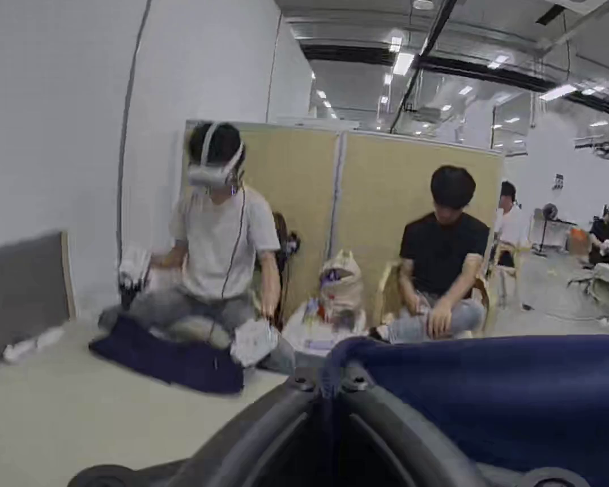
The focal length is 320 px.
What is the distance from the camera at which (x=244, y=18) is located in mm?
2424

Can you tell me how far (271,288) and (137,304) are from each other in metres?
0.600

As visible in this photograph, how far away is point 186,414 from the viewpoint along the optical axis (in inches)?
31.68

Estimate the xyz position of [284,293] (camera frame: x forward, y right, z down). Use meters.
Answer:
(1.977, -0.128, 0.311)

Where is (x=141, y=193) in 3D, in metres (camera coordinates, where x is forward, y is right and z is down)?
(1.670, -0.929, -0.268)

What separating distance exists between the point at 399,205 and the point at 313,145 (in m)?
0.629

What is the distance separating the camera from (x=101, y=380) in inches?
33.84

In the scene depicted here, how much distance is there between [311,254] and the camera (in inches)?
77.27

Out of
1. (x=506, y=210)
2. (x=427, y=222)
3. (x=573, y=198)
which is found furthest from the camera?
(x=573, y=198)

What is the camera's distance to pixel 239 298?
1.348 meters

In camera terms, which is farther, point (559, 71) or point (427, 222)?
point (559, 71)

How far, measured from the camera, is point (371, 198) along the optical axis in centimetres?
187.3

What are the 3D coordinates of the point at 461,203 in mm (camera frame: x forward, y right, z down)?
(1328, 707, -175)

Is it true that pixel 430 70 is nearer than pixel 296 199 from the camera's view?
No

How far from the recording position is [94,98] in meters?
1.171

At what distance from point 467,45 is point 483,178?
604.8cm

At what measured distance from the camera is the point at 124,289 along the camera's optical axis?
1.040m

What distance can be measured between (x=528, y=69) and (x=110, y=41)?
310.56 inches

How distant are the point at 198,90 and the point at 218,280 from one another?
147.5 cm

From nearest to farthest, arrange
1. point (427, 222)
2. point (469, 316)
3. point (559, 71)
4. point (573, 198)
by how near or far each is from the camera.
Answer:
point (469, 316), point (427, 222), point (559, 71), point (573, 198)

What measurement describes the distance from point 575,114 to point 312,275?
809.3 cm

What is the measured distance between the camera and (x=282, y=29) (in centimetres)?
347.5

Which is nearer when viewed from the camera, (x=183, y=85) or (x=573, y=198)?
(x=183, y=85)
